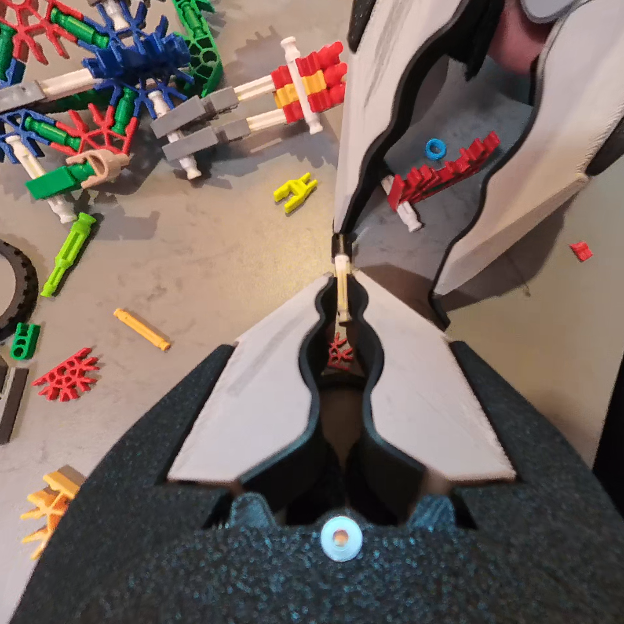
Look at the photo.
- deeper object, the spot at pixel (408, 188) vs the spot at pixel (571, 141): The spot at pixel (408, 188).
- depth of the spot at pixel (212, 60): 17 centimeters.
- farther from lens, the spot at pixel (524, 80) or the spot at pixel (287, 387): The spot at pixel (524, 80).
